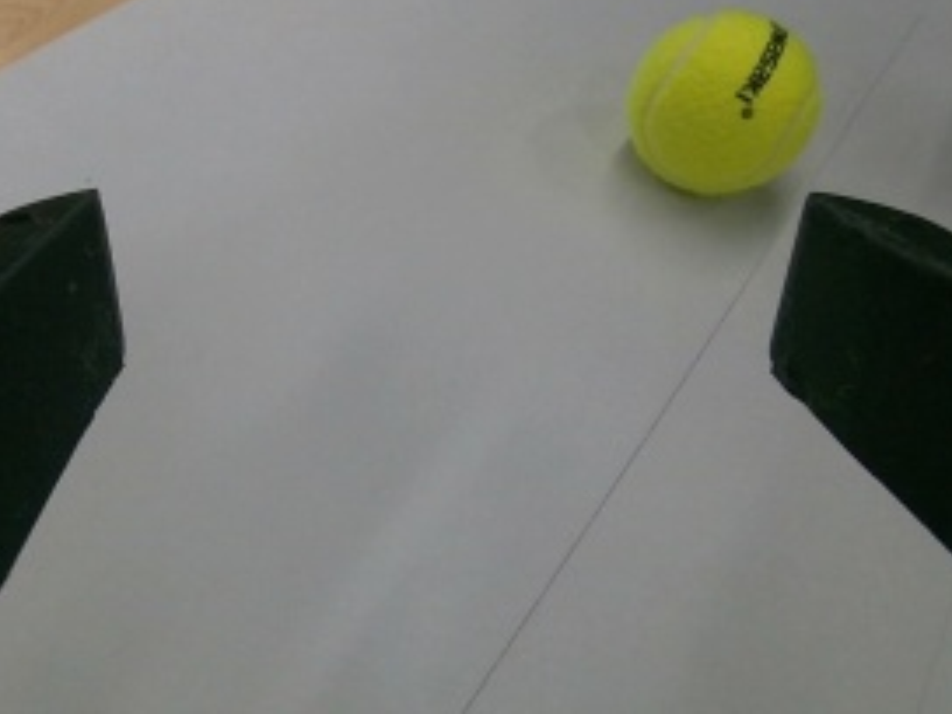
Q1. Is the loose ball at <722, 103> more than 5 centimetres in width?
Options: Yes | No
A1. Yes

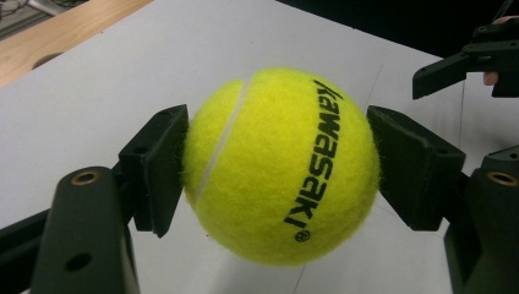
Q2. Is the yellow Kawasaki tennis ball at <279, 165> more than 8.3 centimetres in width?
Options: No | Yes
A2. No

